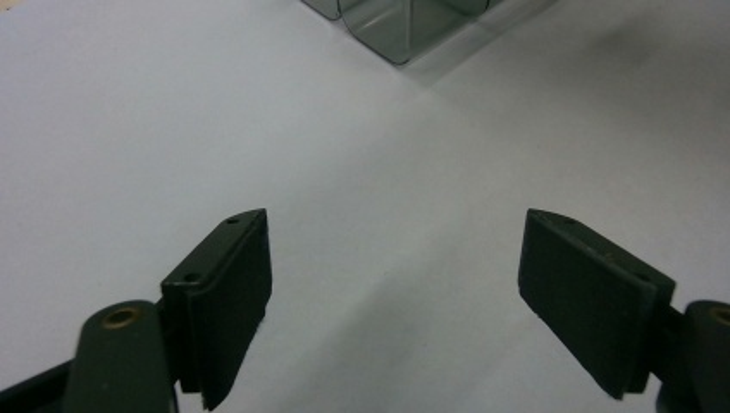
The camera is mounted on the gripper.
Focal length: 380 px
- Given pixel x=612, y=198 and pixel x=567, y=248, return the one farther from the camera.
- pixel x=612, y=198
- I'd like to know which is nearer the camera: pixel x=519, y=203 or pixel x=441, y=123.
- pixel x=519, y=203
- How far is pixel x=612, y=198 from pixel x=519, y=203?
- 4.0 centimetres
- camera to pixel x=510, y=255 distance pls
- 15.3 centimetres
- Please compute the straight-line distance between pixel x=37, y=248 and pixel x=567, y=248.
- 22.1 centimetres
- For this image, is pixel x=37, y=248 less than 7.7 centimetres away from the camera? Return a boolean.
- false
